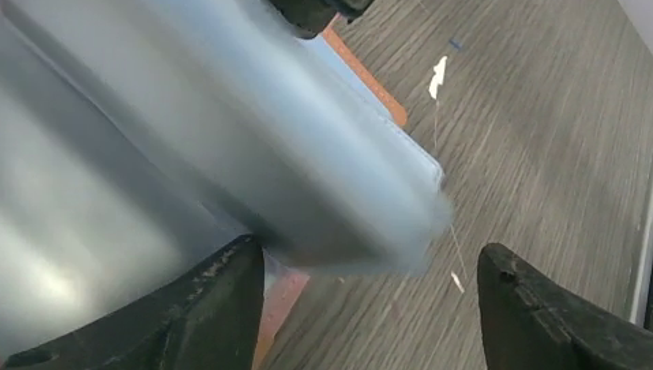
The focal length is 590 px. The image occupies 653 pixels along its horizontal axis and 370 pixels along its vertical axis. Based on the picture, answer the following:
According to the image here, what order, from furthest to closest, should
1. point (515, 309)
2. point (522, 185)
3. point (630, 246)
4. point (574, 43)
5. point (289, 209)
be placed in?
point (574, 43), point (630, 246), point (522, 185), point (289, 209), point (515, 309)

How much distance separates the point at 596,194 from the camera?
12.07 inches

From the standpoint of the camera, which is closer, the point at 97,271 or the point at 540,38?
the point at 97,271

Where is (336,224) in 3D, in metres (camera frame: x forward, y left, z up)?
(0.123, -0.002, -0.008)

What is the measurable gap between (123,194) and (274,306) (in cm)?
4.9

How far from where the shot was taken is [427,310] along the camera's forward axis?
197 millimetres

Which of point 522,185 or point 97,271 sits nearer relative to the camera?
point 97,271

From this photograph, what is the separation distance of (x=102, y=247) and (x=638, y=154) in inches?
13.41

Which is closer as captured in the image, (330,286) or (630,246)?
(330,286)

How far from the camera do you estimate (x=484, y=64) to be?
27.9 cm

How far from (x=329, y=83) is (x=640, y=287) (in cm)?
26.0

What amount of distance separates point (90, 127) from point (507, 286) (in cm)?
10.1

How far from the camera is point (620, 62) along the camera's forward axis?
1.328 feet

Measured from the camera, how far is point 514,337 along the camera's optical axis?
104mm

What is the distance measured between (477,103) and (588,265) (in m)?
0.096

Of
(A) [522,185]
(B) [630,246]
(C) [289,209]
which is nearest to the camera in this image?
(C) [289,209]

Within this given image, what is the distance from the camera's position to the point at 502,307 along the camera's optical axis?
0.114 m

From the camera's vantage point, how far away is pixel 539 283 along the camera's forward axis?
0.349 ft

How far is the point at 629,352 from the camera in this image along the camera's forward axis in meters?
0.073

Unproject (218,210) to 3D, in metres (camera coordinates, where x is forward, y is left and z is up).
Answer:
(0.150, 0.026, -0.006)

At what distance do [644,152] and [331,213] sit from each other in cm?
32.7

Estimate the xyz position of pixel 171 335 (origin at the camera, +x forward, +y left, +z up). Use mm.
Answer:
(89, 23, -22)

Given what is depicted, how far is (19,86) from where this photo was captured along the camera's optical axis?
13.7cm
